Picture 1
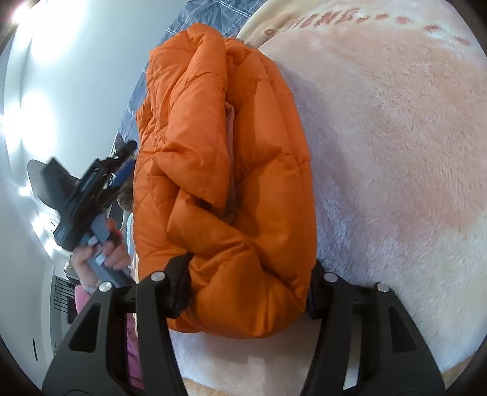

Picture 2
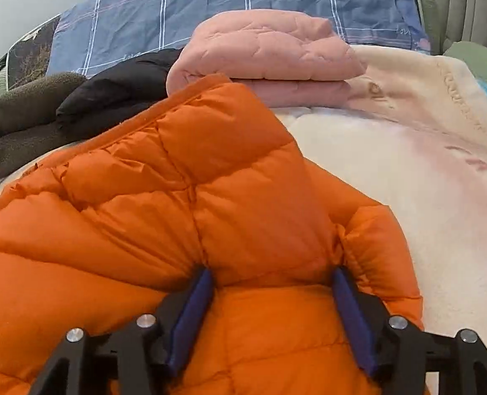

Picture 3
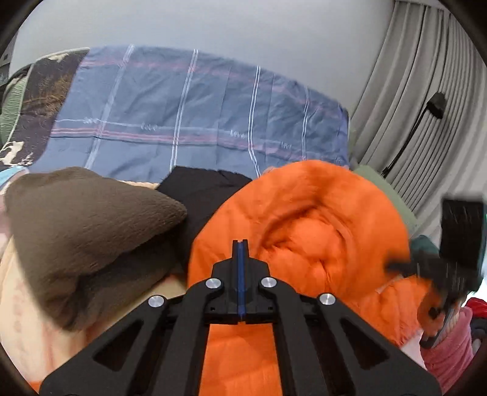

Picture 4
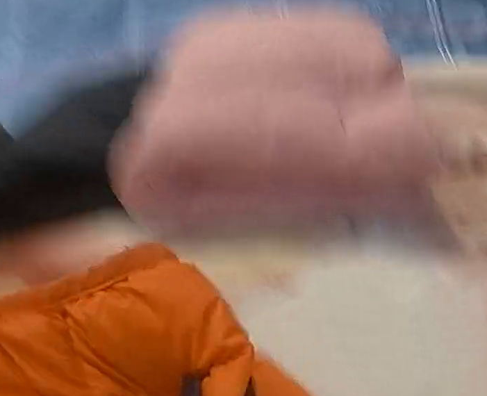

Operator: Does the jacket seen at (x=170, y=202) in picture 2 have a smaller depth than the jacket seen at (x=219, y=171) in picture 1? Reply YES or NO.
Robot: NO
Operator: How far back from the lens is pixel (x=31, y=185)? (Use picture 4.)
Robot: 0.325 m
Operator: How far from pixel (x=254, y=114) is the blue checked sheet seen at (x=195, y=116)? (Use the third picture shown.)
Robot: 0.268 m
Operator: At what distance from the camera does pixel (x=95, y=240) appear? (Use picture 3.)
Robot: 0.143 m
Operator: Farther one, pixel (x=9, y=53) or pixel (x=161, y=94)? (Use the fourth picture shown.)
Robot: pixel (x=9, y=53)
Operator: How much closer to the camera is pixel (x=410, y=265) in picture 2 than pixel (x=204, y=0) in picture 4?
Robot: 0.748 m
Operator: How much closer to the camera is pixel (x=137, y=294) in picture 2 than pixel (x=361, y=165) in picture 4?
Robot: 0.167 m
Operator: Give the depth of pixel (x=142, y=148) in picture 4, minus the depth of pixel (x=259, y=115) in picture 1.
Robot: 0.186 m
